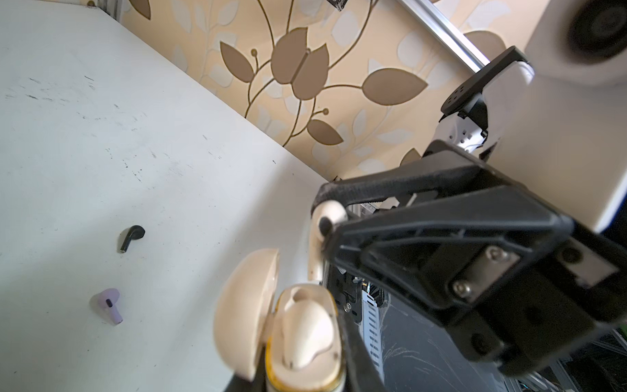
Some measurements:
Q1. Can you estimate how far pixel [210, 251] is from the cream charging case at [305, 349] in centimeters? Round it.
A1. roughly 29 centimeters

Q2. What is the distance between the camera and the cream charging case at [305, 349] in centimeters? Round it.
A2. roughly 6 centimeters

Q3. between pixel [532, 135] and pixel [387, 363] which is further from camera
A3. pixel [387, 363]

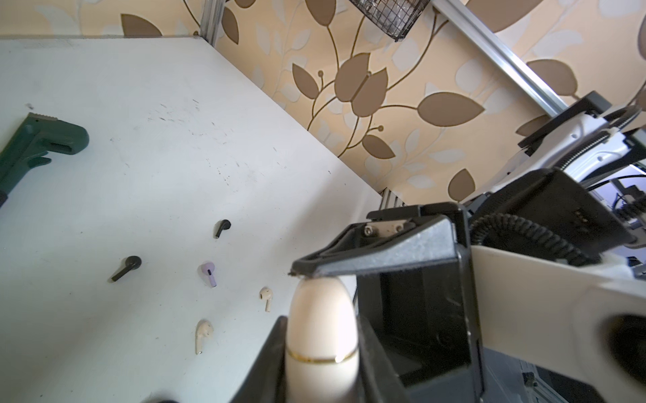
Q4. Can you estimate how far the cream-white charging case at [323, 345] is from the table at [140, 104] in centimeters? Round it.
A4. roughly 54 centimeters

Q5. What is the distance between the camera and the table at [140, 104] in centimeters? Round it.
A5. roughly 42 centimeters

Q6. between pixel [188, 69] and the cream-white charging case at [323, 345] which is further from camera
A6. pixel [188, 69]

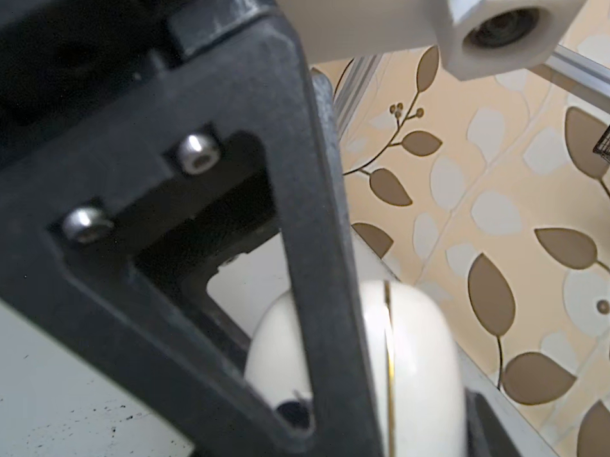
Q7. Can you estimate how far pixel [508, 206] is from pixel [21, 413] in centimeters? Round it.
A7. roughly 61 centimeters

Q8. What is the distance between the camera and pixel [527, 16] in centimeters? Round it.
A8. roughly 10 centimeters

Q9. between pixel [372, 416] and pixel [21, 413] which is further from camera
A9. pixel [21, 413]

